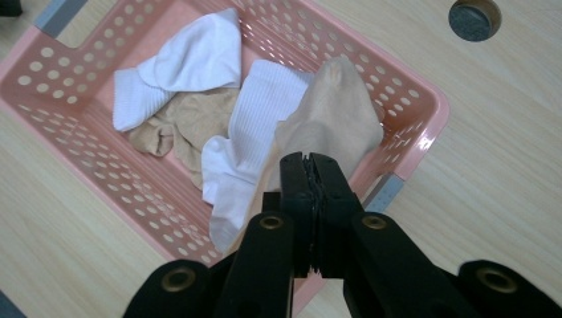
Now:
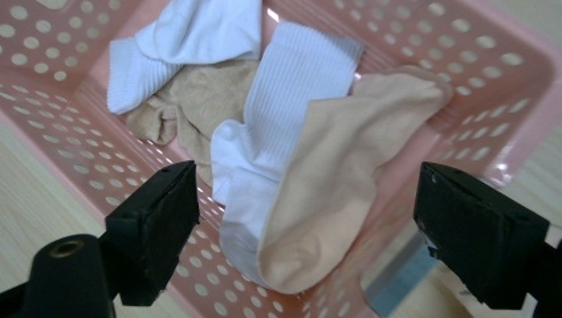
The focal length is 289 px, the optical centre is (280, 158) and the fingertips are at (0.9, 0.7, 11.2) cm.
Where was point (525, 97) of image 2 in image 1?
[421, 120]
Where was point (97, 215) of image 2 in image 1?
[116, 210]
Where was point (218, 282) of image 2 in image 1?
[210, 263]
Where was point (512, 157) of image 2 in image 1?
[410, 160]
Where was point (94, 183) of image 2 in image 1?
[111, 186]
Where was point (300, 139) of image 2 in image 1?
[271, 150]
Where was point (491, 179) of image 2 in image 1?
[398, 175]
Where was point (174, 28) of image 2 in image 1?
[171, 63]
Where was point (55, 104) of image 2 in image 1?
[69, 123]
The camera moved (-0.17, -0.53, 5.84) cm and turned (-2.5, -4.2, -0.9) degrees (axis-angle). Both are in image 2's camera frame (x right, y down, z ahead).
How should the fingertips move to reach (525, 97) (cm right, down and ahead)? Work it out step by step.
In image 1: (421, 120)
Lens distortion: small
Without the rotation = (421, 120) rotated by (2.5, 4.2, 0.9) degrees = (450, 108)
Parallax in x = 450 - 525 = -75 px
Pixels from centre = 450 - 280 = 170 px
Depth = (focal length · move right - pixels from centre · move ahead) / parallax = (289 · (-0.17) - 170 · 5.84) / (-75) = (-49.13 - 992.8) / (-75) = -1041.93 / (-75) = 13.9 cm
Right of the camera = (x - centre x) · depth / focal length = (525 - 280) · 13.9 / 289 = 11.8 cm
Down from the camera = (y - centre y) · depth / focal length = (97 - 158) · 13.9 / 289 = -2.9 cm
Offset = (right, down, depth) - fingertips = (11.8, -2.9, 13.9) - (0.9, 0.7, 11.2) = (10.9, -3.6, 2.7) cm
If I closed now, would that point be between the fingertips? no
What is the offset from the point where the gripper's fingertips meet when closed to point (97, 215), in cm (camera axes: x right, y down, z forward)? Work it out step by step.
In image 1: (116, 210)
Lens distortion: small
Without the rotation = (116, 210) rotated by (2.5, 4.2, 0.9) degrees = (143, 193)
Parallax in x = 143 - 97 = 46 px
Pixels from centre = 143 - 280 = -137 px
Depth = (focal length · move right - pixels from centre · move ahead) / parallax = (289 · (-0.17) - (-137) · 5.84) / 46 = (-49.13 - (-800.08)) / 46 = 750.95 / 46 = 16.3 cm
Right of the camera = (x - centre x) · depth / focal length = (97 - 280) · 16.3 / 289 = -10.3 cm
Down from the camera = (y - centre y) · depth / focal length = (215 - 158) · 16.3 / 289 = 3.2 cm
Offset = (right, down, depth) - fingertips = (-10.3, 3.2, 16.3) - (0.9, 0.7, 11.2) = (-11.2, 2.5, 5.1) cm
If I closed now, would that point be between the fingertips? no
